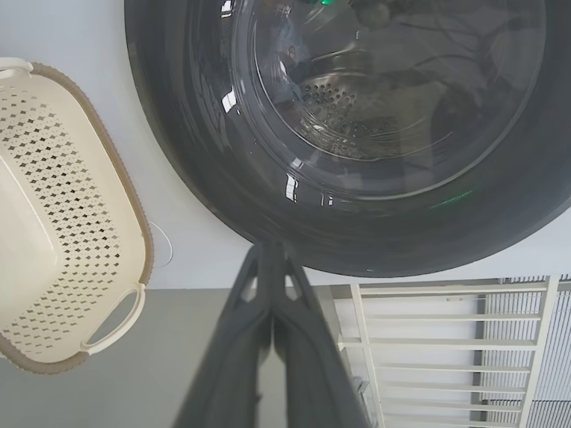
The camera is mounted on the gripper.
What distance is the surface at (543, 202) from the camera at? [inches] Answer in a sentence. It's 13.9 inches away.
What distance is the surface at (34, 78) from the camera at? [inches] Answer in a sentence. It's 14.1 inches away.
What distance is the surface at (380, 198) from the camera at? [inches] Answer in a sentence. It's 16.2 inches away.
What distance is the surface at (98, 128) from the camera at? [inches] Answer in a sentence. It's 16.6 inches away.
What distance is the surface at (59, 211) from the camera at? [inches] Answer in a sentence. It's 19.1 inches away.
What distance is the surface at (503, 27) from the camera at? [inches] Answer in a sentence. It's 12.3 inches away.
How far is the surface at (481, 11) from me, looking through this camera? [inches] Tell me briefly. Depth: 12.3 inches.
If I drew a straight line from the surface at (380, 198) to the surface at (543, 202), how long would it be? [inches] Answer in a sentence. That's roughly 6.2 inches.
